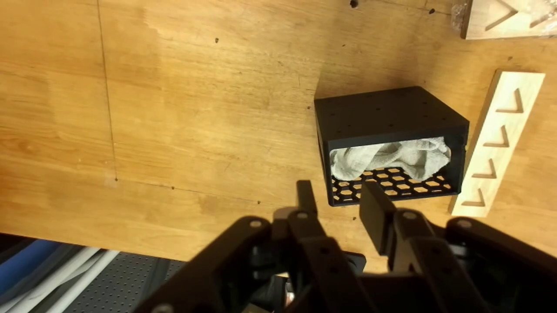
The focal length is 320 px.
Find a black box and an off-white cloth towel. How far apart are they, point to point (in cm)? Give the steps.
Black box: pixel (401, 114), depth ≈ 32.4 cm
Off-white cloth towel: pixel (420, 155), depth ≈ 33.7 cm
Offset in the image plane ≈ 4.9 cm
Depth offset = 33.7 - 32.4 = 1.3 cm
Straight-line distance = √(offset in the image plane² + depth offset²) = √(4.9² + 1.3²) = 5.1 cm
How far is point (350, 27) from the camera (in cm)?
37.8
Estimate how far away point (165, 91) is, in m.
0.420
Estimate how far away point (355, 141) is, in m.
0.291
